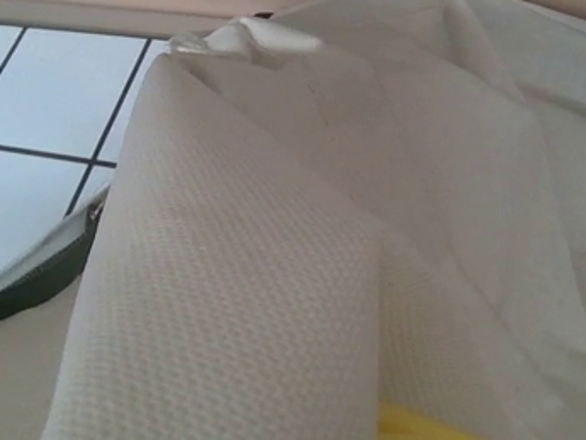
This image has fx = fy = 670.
Q: Which one is farther, camera-wise: pixel (82, 5) or pixel (512, 264)?
A: Pixel (82, 5).
Q: What's the as-the-crow-flies distance from pixel (512, 264) to pixel (99, 62)? Roughly is fine.
A: 294 millimetres.
Q: Which of pixel (29, 85) or pixel (192, 308) is the shorter distance from the camera?
A: Pixel (192, 308).
Q: What is the depth value of pixel (561, 355)? Roughly is fine.
A: 301 millimetres.
Q: Estimate how far from the lens pixel (464, 106) is. Roughly is fine.
A: 354 millimetres.
Q: Please tell me the depth of pixel (99, 62) as seen from the camera. Roughly is fine.
A: 445 millimetres.
